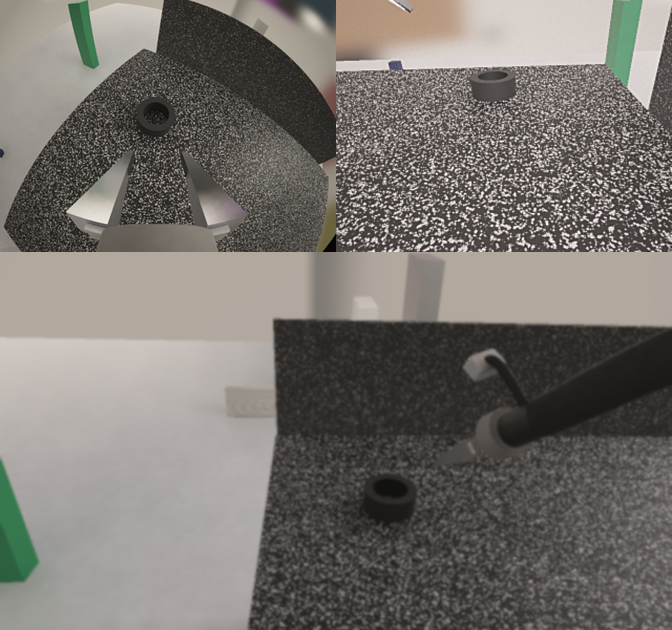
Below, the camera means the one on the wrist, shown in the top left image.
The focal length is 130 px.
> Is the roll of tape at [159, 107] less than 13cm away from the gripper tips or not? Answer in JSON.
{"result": false}
